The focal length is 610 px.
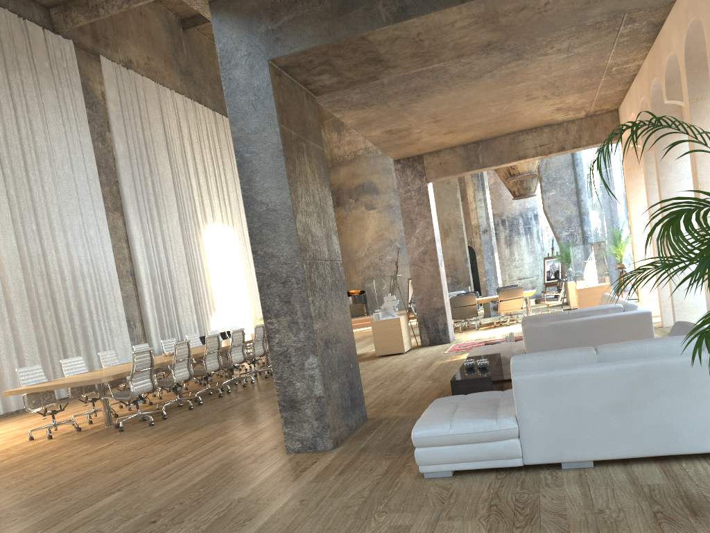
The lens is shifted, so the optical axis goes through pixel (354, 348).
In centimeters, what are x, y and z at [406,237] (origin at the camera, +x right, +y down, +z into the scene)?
(106, -230, 1253)

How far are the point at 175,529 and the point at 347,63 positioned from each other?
4031 mm

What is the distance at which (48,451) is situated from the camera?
24.4 feet

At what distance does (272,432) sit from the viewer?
20.9 feet

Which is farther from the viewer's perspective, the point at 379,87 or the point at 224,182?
the point at 224,182

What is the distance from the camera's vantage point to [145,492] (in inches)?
190

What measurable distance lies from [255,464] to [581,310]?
4.04m

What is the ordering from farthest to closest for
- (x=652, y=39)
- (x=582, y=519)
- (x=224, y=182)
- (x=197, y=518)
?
(x=224, y=182)
(x=652, y=39)
(x=197, y=518)
(x=582, y=519)

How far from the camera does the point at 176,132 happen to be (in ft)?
63.6

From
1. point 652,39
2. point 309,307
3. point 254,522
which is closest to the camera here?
point 254,522

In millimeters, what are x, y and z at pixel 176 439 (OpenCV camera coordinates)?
(-2007, 1019, 6851)

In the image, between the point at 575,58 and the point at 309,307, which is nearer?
the point at 309,307

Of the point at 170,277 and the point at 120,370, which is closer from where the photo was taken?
the point at 120,370

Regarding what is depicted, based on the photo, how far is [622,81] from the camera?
30.7 feet

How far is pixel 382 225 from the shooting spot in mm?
26236

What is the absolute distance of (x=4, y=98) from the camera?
13.0 metres

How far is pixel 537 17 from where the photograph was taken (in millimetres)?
4964

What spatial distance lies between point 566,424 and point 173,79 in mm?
20082

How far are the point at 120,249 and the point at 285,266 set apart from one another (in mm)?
12665

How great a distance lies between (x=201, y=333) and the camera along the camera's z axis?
19.3m

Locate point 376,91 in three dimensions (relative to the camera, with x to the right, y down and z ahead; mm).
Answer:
(285, -3361, 7955)

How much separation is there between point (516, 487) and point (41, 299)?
12.5m

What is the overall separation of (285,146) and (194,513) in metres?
2.99
